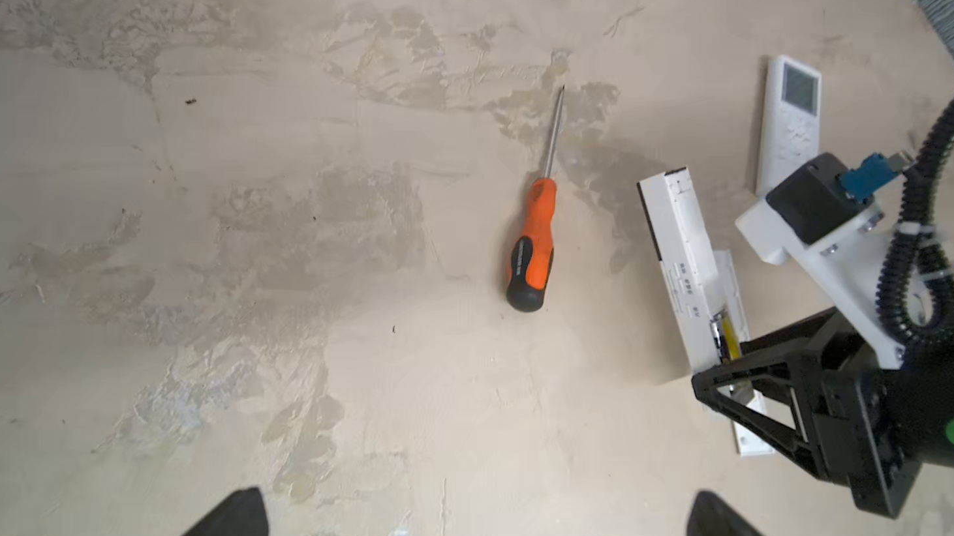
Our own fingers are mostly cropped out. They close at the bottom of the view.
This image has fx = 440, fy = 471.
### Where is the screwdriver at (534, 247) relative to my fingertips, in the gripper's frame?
1.8 in to the right, 1.6 in down, 8.6 in forward

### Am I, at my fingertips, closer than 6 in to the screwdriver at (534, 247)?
nope

